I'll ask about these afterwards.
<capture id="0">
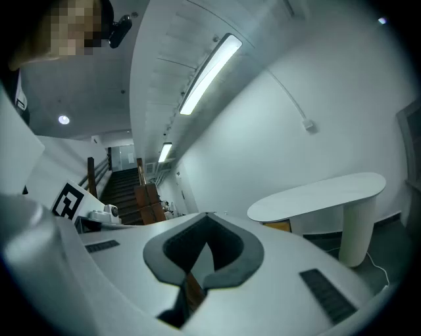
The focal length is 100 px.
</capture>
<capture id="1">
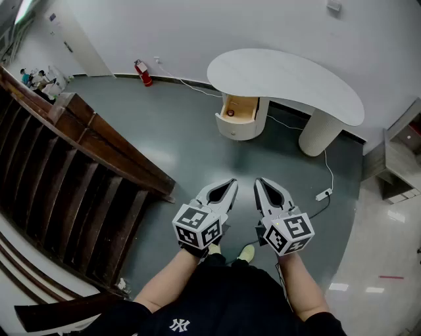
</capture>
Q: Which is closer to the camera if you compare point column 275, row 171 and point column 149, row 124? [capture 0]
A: point column 275, row 171
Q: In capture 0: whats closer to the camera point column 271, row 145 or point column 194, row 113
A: point column 271, row 145
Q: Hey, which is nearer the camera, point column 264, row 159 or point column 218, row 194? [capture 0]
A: point column 264, row 159
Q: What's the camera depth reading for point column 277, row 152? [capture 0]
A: 1048 millimeters
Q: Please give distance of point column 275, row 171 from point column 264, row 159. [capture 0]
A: 211 millimeters
